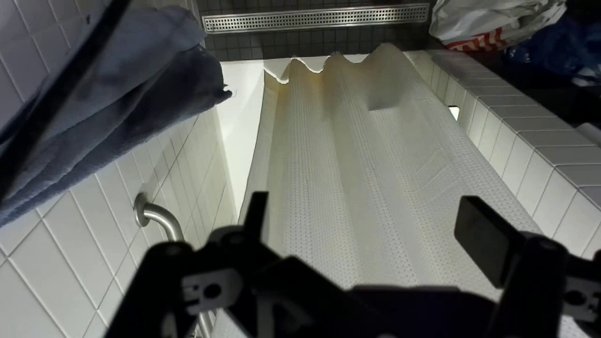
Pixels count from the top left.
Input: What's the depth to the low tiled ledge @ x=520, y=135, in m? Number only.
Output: 0.845
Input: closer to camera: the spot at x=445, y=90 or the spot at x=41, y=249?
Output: spot at x=41, y=249
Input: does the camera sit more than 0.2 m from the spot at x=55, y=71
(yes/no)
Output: Yes.
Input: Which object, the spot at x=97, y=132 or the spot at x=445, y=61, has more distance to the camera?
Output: spot at x=445, y=61
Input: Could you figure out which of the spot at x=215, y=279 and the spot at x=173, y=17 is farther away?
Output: spot at x=173, y=17
